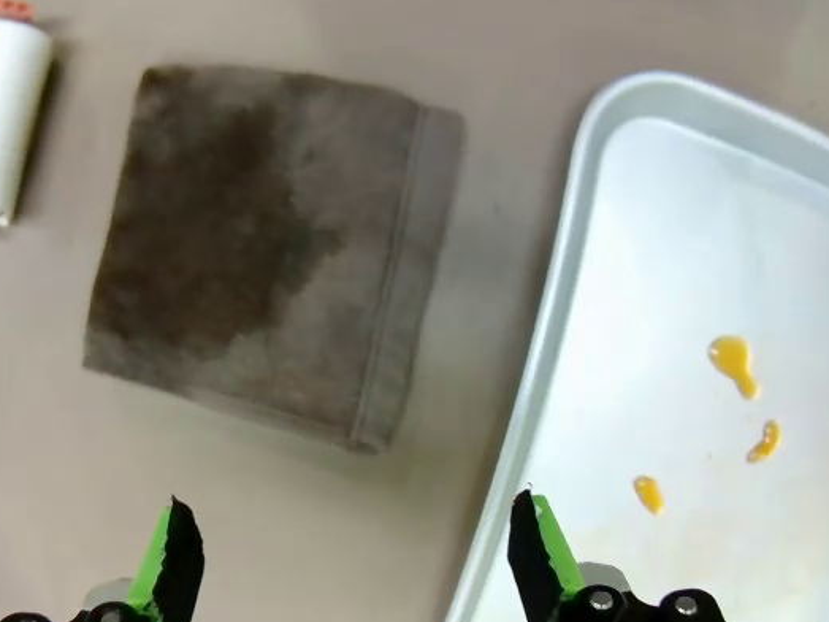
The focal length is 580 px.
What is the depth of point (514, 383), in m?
0.260
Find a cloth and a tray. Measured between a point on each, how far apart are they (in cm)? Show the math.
Cloth: pixel (259, 249), depth ≈ 26.6 cm
Tray: pixel (618, 345), depth ≈ 24.6 cm
Offset across the image ≈ 17.2 cm
Depth offset = 26.6 - 24.6 = 2.0 cm
Straight-line distance = √(offset across the image² + depth offset²) = √(17.2² + 2.0²) = 17.3 cm
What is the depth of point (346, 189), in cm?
25.3
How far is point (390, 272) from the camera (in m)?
0.253
